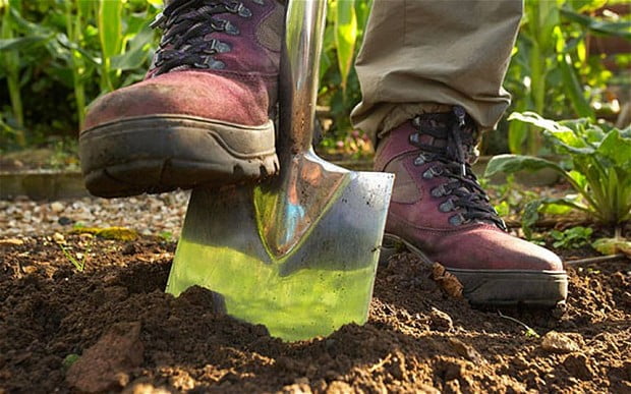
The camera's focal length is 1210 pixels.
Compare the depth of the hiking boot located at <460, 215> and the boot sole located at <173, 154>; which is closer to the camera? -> The boot sole is nearer.
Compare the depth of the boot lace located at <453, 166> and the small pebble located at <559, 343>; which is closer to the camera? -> The small pebble is nearer.
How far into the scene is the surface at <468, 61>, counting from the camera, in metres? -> Roughly 1.371 metres from the viewpoint.
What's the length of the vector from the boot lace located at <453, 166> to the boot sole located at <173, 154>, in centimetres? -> It comes to 43.5 centimetres.
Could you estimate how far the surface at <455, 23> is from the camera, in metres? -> I'd estimate 1.378 metres.
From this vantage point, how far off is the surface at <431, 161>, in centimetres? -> The depth is 134.9 centimetres.
